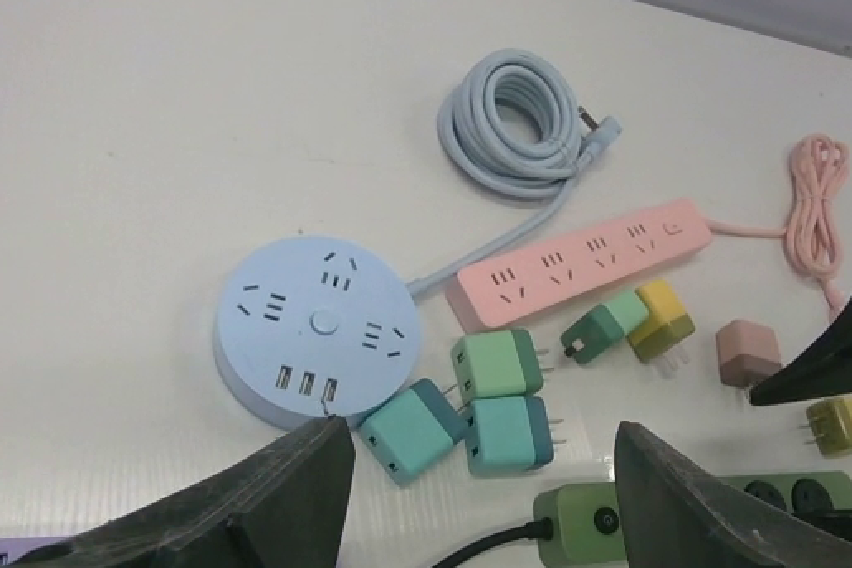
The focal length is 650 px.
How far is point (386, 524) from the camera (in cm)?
34.9
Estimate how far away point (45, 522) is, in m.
0.29
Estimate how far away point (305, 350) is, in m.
0.34
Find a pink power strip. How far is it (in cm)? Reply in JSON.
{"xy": [502, 290], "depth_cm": 40.6}
